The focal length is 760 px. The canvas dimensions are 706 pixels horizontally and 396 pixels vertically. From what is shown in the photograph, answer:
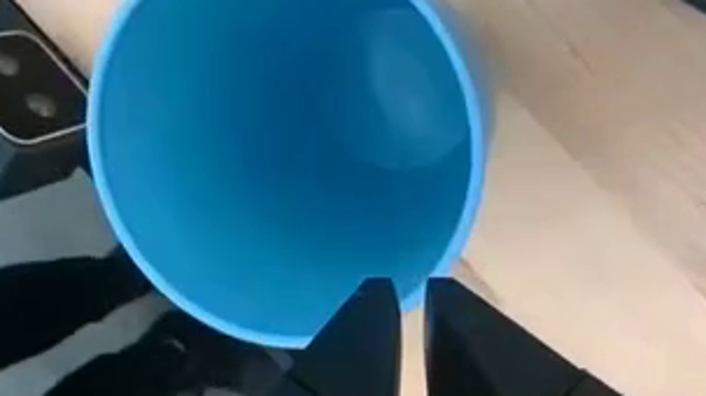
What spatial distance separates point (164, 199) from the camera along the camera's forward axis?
6.25 inches

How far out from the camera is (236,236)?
0.169 meters

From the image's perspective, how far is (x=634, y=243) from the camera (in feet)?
0.723

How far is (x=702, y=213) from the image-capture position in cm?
21.3

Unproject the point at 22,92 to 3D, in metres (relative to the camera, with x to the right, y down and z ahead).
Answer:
(-0.103, -0.033, 0.234)

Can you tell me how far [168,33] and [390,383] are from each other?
3.79 inches

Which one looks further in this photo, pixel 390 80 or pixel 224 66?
pixel 390 80

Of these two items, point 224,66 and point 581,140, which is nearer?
point 224,66

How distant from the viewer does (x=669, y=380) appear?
0.742 feet

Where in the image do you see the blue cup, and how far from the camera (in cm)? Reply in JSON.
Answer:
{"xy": [285, 133], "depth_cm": 20.1}

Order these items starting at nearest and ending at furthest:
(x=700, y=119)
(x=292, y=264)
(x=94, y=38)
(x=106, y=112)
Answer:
(x=106, y=112) → (x=292, y=264) → (x=700, y=119) → (x=94, y=38)

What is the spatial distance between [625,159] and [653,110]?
0.051ft

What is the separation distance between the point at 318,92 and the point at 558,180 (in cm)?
7.5

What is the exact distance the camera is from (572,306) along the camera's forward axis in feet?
0.753

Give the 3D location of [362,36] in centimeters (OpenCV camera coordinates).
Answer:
(0.3, -4.7, 22.0)

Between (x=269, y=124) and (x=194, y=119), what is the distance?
3.0 cm

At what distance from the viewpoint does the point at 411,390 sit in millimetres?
251

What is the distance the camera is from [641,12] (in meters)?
0.206
